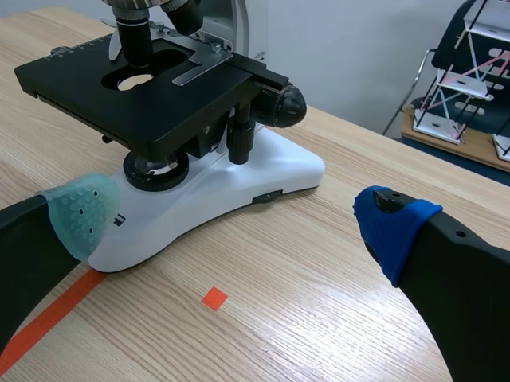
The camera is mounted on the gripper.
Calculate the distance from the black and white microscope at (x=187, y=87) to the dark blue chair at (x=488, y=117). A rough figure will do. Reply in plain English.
~1.38 m
